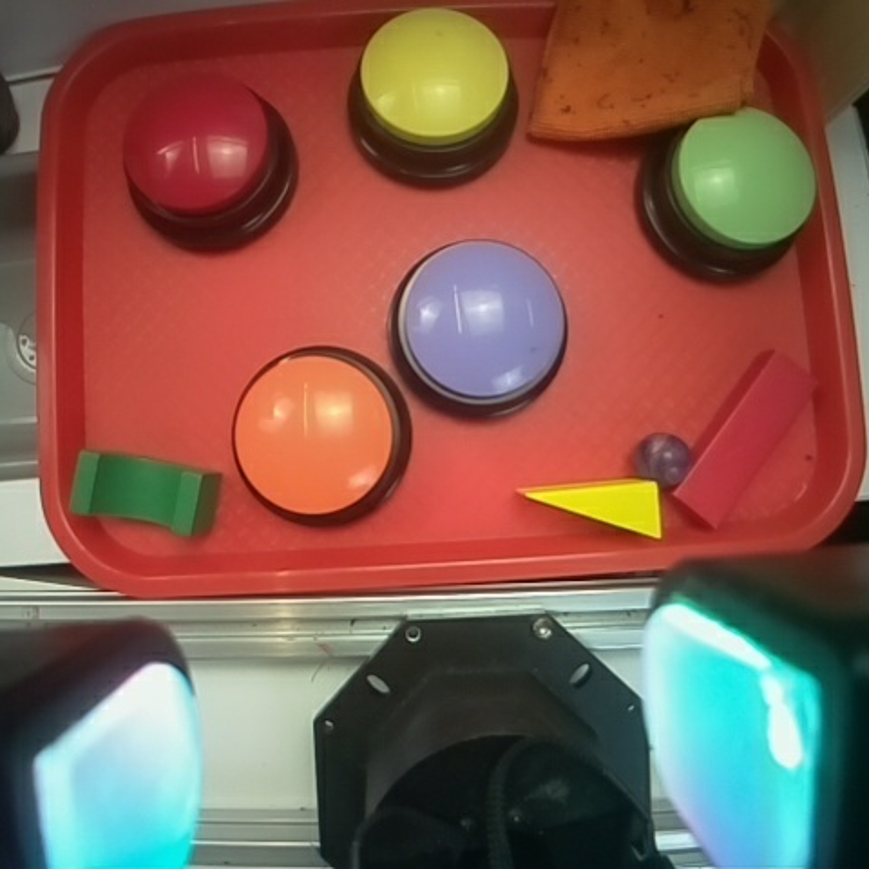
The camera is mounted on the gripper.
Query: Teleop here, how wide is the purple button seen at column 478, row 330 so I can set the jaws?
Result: 0.080 m
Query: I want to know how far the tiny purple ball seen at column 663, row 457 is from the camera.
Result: 0.279 m
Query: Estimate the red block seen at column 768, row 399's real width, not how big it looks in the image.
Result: 0.032 m
